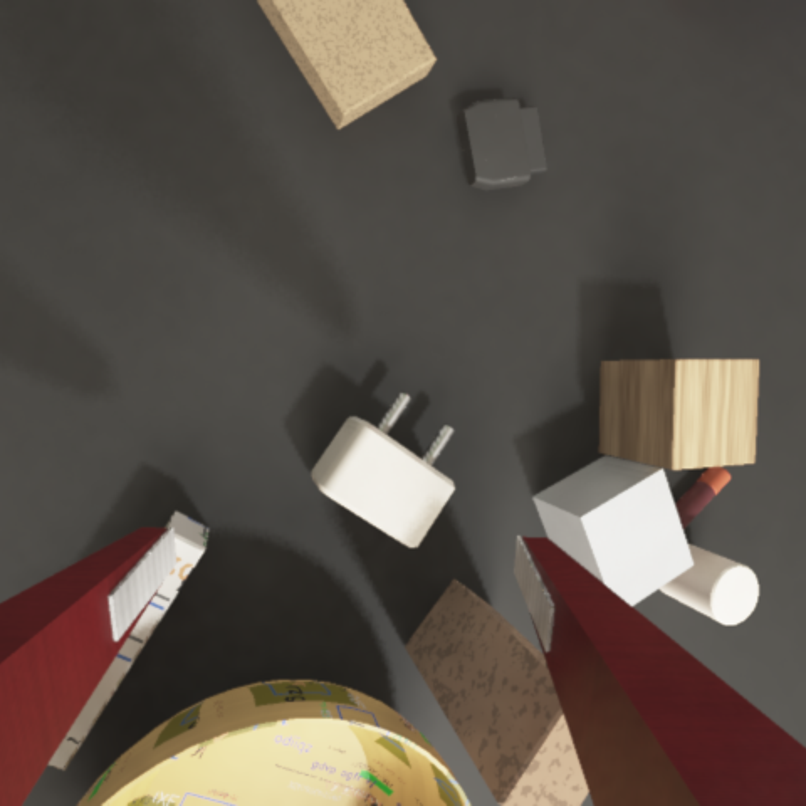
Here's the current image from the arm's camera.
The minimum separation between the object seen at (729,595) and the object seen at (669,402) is 4.1 cm.
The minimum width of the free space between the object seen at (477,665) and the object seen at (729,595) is 7.6 cm.
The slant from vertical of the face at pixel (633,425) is 0°.
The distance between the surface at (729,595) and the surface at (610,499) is 6.9 cm.
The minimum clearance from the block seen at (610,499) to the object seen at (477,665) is 3.2 cm.
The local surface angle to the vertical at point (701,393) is 90°.
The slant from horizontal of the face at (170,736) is 82°.
